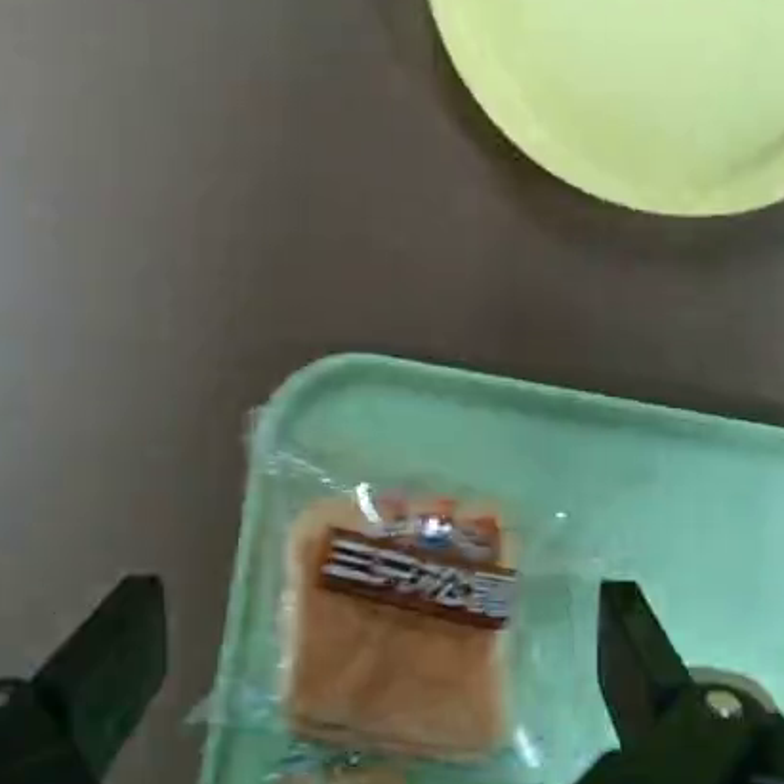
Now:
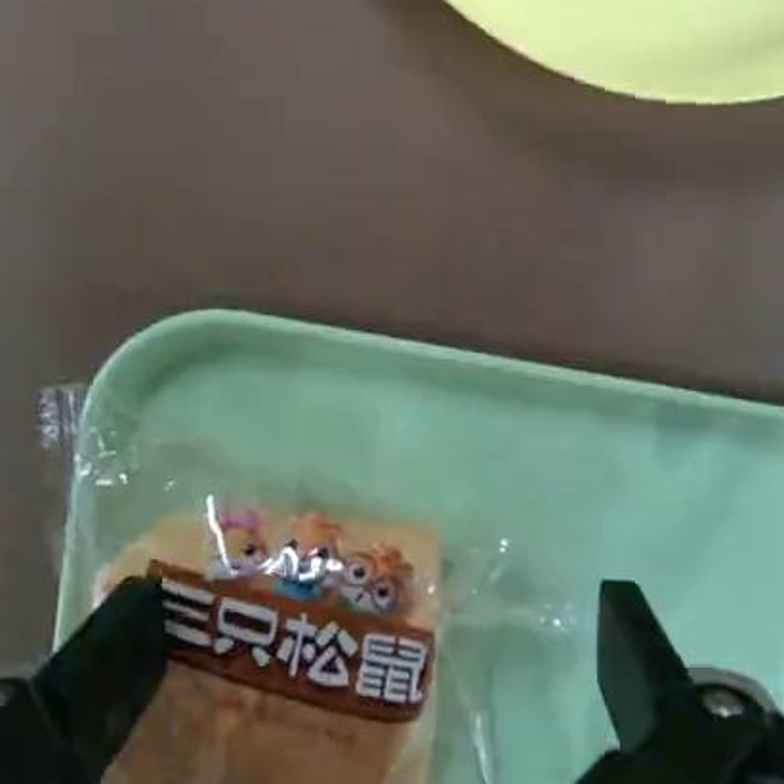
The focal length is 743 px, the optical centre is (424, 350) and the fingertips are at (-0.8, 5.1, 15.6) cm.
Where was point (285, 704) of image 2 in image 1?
[420, 617]
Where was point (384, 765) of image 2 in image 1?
[484, 658]
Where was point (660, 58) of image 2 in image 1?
[664, 185]
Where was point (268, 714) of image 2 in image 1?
[408, 624]
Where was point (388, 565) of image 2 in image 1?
[488, 529]
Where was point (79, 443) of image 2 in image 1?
[258, 448]
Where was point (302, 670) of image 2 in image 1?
[432, 596]
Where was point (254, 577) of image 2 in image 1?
[400, 536]
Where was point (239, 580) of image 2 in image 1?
[390, 538]
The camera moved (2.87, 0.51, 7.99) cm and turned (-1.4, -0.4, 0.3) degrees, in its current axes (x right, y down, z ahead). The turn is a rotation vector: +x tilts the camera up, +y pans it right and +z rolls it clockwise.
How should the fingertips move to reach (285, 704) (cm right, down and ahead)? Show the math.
In image 1: (420, 617)
Lens distortion: small
Corrected for the turn = (420, 617) rotated by (1.4, 0.4, -0.3) degrees = (427, 597)
Disparity in x = 427 - 285 = 142 px
Pixels from centre = 427 - 424 = 3 px
Depth = (focal length × move right - pixels from centre × move ahead) / disparity = (743 × 2.87 - 3 × 7.99) / 142 = (2132.41 - 23.97) / 142 = 2108.44 / 142 = 14.8 cm
Right of the camera = (x - centre x) × depth / focal length = (285 - 424) × 14.8 / 743 = -2.8 cm
Down from the camera = (y - centre y) × depth / focal length = (704 - 350) × 14.8 / 743 = 7.1 cm
Offset = (right, down, depth) - fingertips = (-2.8, 7.1, 14.8) - (-0.8, 5.1, 15.6) = (-2.0, 2.0, -0.8) cm
If I closed now, would that point be between the fingertips? no
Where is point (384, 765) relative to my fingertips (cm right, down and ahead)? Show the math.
In image 1: (484, 658)
Lens distortion: small
Corrected for the turn = (484, 658) rotated by (1.4, 0.4, -0.3) degrees = (490, 637)
Disparity in y = 637 - 765 = -128 px
Pixels from centre = 637 - 350 = 287 px
Depth = (focal length × move down - pixels from centre × move ahead) / disparity = (743 × 0.51 - 287 × 7.99) / (-128) = (378.93 - 2293.13) / (-128) = -1914.2 / (-128) = 15.0 cm
Right of the camera = (x - centre x) × depth / focal length = (384 - 424) × 15.0 / 743 = -0.8 cm
Down from the camera = (y - centre y) × depth / focal length = (765 - 350) × 15.0 / 743 = 8.4 cm
Offset = (right, down, depth) - fingertips = (-0.8, 8.4, 15.0) - (-0.8, 5.1, 15.6) = (0.0, 3.3, -0.6) cm
If I closed now, would that point be between the fingertips? no
